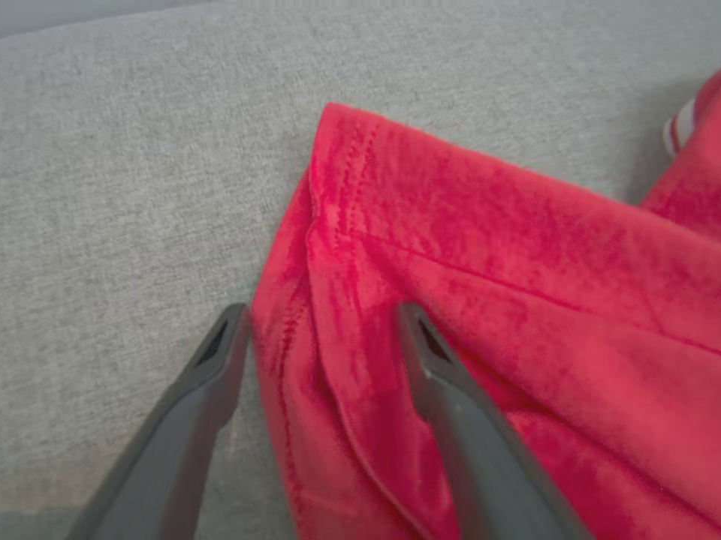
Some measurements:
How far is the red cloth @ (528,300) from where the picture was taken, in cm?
~10.4 cm

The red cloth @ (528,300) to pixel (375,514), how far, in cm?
~6.9 cm

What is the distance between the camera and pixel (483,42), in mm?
~157 mm

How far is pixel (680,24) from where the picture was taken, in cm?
~19.9 cm

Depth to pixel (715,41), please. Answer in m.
~0.200 m

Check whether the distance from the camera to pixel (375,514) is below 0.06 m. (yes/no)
no

